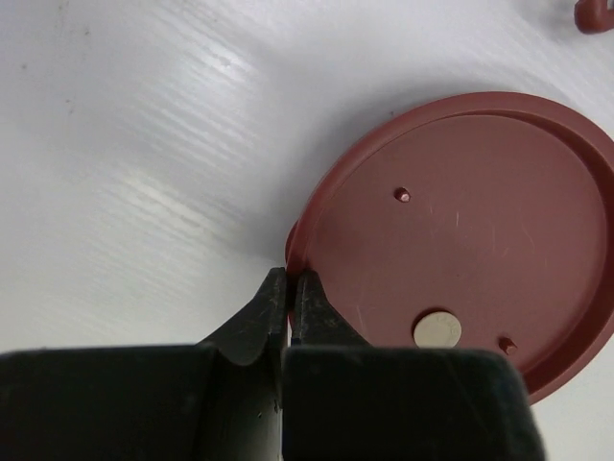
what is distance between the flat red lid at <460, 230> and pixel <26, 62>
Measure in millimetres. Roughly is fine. 166 millimetres.
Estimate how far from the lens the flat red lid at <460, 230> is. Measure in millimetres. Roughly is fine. 146 millimetres.
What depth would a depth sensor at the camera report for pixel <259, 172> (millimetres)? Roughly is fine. 142 millimetres.
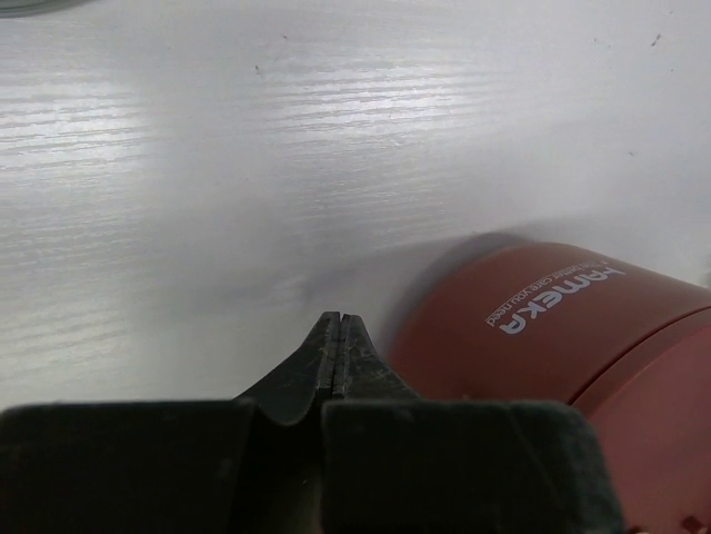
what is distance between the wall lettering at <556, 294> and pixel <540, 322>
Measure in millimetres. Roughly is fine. 13 millimetres.
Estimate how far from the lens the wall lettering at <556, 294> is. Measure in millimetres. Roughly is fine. 146 millimetres.
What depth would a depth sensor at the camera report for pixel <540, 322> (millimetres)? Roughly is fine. 140 millimetres.
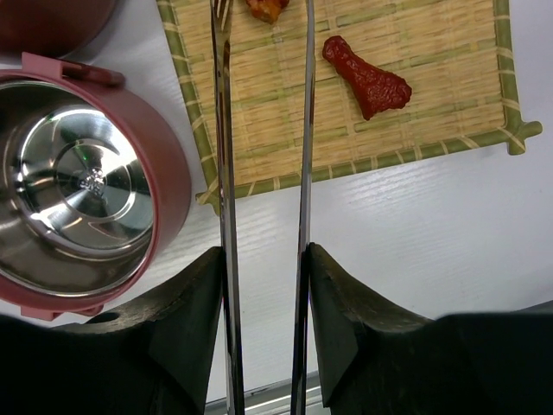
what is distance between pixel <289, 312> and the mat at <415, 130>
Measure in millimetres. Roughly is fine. 171 millimetres.
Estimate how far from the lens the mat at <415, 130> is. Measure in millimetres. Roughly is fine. 230 millimetres.
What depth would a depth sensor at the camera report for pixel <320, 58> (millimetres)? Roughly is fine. 222 millimetres.
